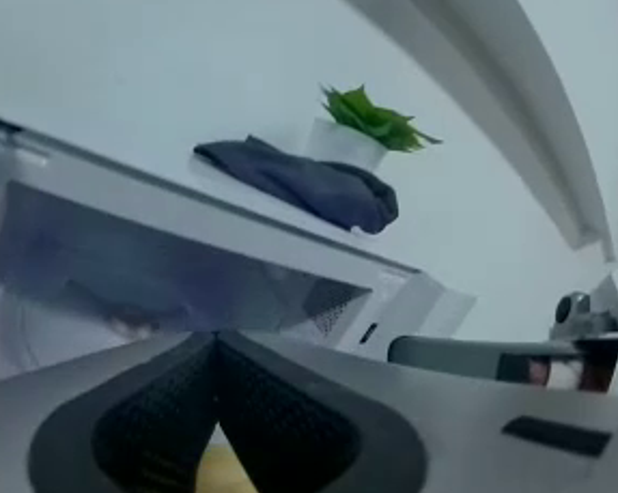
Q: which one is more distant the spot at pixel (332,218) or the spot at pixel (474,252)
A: The spot at pixel (474,252)
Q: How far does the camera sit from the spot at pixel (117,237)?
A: Approx. 41.6 centimetres
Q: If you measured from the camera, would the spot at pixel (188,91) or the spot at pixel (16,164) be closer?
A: The spot at pixel (16,164)
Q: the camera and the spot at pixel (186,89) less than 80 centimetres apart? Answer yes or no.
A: Yes
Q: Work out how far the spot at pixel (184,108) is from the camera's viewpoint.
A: Approx. 41.1 centimetres
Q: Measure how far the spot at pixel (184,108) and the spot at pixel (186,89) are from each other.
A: Approx. 2.9 centimetres
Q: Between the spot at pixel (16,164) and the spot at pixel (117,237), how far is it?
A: Approx. 33.2 centimetres
